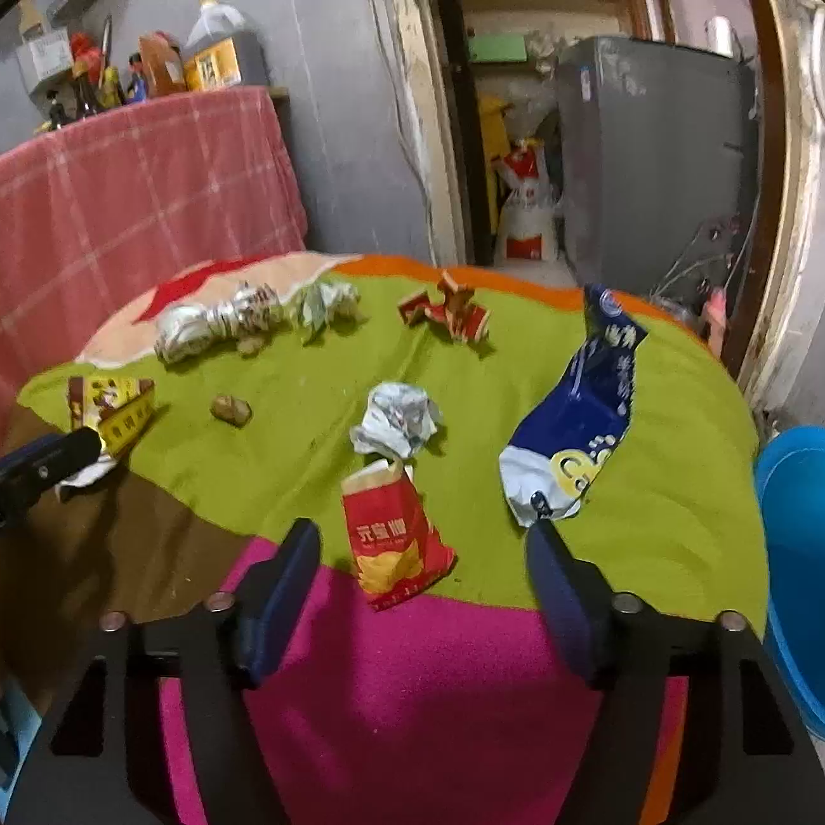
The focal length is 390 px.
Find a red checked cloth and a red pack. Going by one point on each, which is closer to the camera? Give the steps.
Red checked cloth: at (198, 187), depth ≈ 34.5 cm
Red pack: at (399, 554), depth ≈ 11.7 cm
Comparison: 11.7 < 34.5
Answer: red pack
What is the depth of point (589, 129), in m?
0.727
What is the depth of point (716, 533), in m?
0.121
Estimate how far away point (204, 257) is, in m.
0.379
